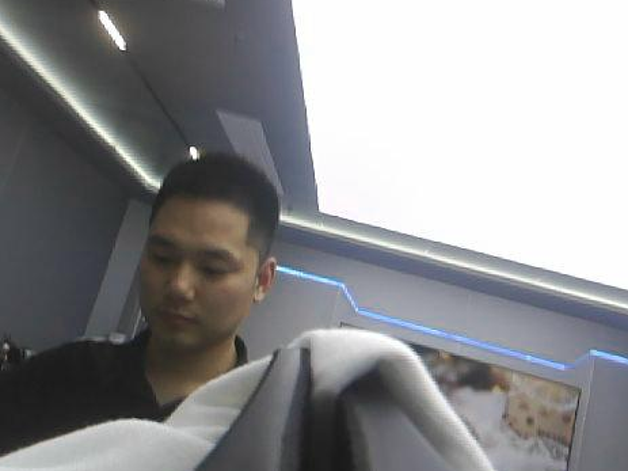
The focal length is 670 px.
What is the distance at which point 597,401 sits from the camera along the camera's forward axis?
5.503 m

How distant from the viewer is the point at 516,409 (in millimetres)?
5626

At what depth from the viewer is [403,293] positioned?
606.5 centimetres

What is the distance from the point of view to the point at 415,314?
5.959 metres

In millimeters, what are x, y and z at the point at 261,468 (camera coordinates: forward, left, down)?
(80, 6, 28)

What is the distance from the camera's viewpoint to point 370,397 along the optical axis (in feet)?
0.325

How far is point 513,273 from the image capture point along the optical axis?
16.955 feet

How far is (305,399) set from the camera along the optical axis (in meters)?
0.102

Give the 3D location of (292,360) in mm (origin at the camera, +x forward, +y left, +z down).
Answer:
(112, 4, 21)

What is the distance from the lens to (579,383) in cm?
560.4

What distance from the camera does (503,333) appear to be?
5.815 metres

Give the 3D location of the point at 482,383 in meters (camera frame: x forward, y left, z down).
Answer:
(5.736, -1.425, 1.253)
